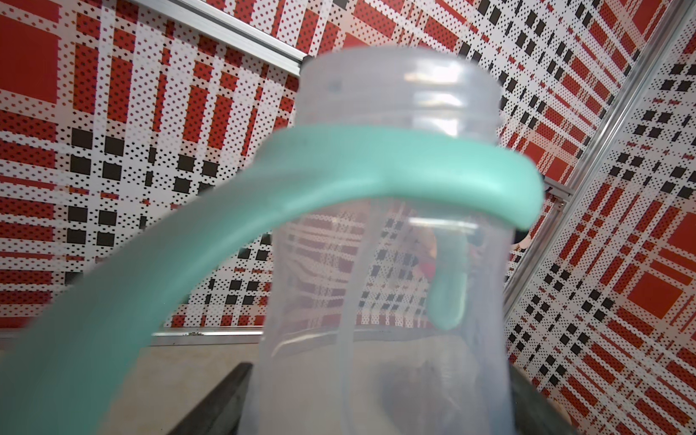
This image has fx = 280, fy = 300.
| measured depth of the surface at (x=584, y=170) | 71.0 centimetres |
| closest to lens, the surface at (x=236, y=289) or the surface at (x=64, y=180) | the surface at (x=64, y=180) |
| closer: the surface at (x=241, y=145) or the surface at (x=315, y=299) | the surface at (x=315, y=299) |
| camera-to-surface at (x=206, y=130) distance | 42.1 centimetres |
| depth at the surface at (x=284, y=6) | 38.1 centimetres |
